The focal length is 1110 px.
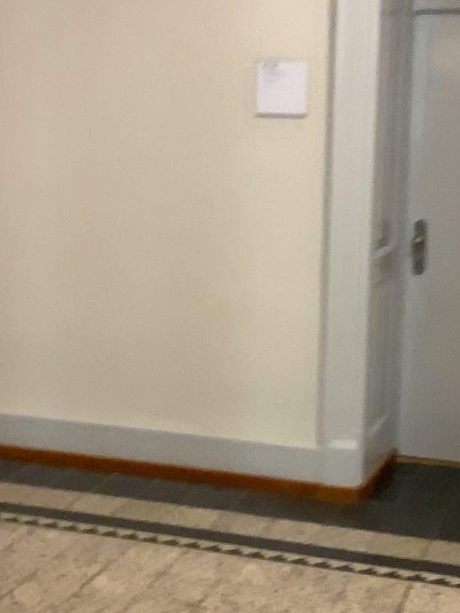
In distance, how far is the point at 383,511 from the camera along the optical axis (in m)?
4.27

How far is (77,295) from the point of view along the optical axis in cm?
478

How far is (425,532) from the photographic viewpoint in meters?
4.03

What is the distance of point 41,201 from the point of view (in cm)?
477

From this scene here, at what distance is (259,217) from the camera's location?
443 cm

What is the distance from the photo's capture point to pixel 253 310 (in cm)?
451

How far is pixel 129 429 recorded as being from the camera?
15.6ft

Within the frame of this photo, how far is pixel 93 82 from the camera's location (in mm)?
4602

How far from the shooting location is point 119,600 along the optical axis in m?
3.48
